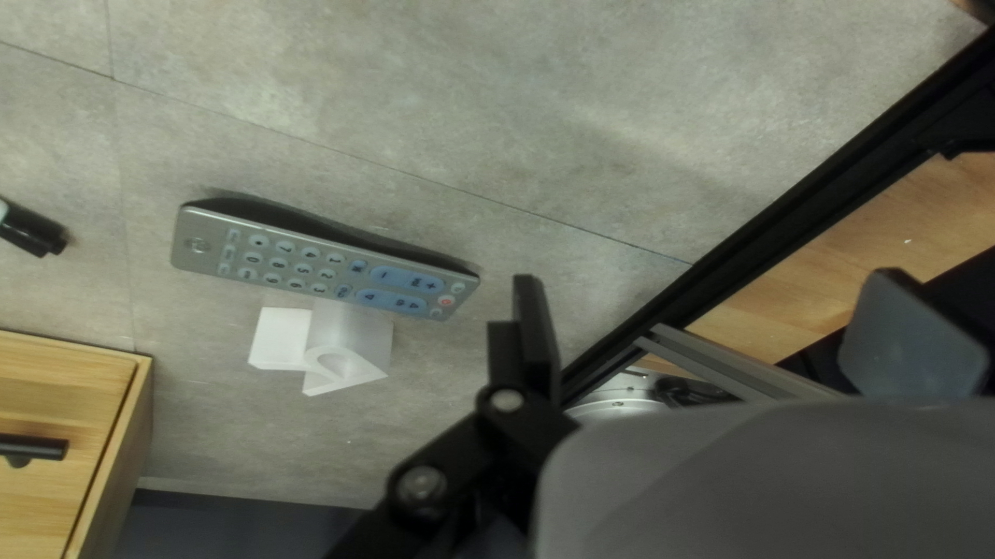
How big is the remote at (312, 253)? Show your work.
Real size ≈ 14.9 cm
Opposite edges: (176, 226), (476, 286)
Apparent size = √((476 − 176)² + (286 − 226)²) = 306 px
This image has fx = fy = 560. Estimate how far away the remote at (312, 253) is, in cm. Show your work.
Distance = focal length × real size / apparent size = 560 × 14.9 / 306 = 27.3 cm
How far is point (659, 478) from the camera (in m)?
0.076
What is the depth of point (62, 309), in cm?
35.6
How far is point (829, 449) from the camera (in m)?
0.078
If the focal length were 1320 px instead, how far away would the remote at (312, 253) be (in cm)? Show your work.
Distance = focal length × real size / apparent size = 1320 × 14.9 / 306 = 64.3 cm
